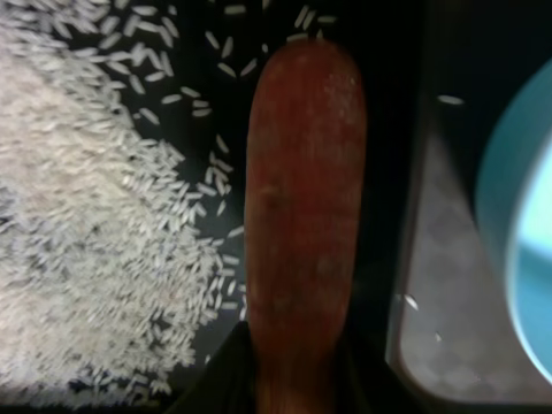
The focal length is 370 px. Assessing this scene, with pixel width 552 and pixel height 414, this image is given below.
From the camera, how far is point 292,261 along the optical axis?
0.079 metres

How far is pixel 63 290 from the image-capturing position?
0.148 m

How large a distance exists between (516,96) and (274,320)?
0.102 m

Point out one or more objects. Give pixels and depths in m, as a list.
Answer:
- small orange carrot [305, 196]: 0.078 m

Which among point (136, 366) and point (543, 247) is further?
point (136, 366)

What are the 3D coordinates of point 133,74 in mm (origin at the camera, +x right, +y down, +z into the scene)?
(-44, -41, 118)

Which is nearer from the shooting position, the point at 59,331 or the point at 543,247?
the point at 543,247

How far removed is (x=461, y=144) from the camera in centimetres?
12.0

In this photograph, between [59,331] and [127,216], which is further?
[59,331]

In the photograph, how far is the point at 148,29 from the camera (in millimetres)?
113

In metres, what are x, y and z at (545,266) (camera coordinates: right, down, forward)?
(0.098, 0.022, 0.131)

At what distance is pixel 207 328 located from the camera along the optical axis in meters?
0.151

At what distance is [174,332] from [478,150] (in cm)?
13.3

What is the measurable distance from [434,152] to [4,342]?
0.186 metres

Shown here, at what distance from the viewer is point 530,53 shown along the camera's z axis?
10.9 cm

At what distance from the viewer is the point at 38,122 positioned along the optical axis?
125mm

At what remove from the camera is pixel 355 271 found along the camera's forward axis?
13.9 centimetres

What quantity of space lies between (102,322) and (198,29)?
0.385ft
